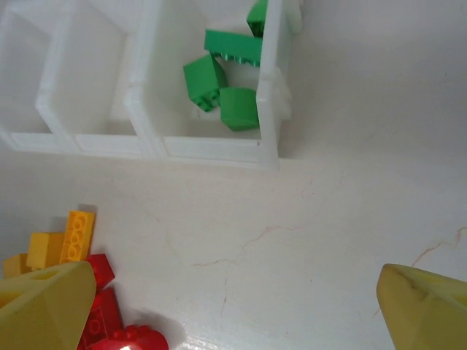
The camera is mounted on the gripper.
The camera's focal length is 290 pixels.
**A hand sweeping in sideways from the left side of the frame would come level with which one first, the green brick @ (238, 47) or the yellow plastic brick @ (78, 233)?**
the yellow plastic brick

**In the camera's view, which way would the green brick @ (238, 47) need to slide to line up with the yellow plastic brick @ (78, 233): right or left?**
left

